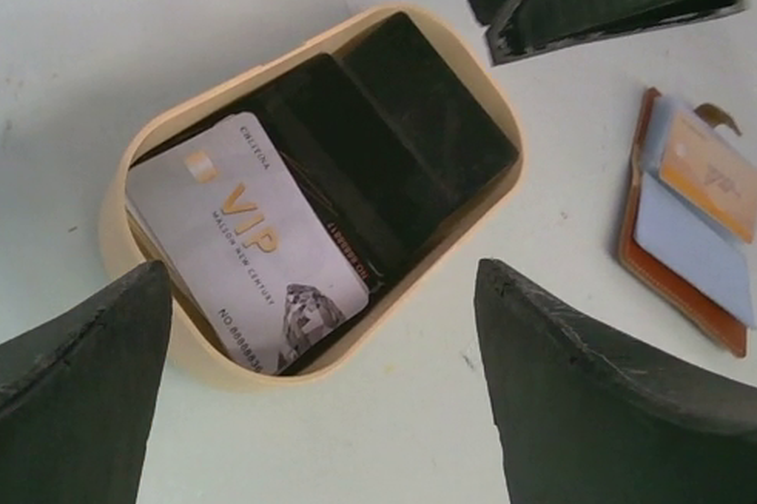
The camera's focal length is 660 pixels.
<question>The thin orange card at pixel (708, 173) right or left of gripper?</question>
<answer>right</answer>
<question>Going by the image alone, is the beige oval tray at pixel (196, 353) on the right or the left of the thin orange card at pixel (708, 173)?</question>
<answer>left</answer>
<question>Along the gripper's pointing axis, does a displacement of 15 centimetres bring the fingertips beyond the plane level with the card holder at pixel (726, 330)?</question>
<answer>yes</answer>
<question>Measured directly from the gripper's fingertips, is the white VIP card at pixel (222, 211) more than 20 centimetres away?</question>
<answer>no</answer>
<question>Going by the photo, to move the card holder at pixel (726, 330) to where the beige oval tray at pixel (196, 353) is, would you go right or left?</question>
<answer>left</answer>
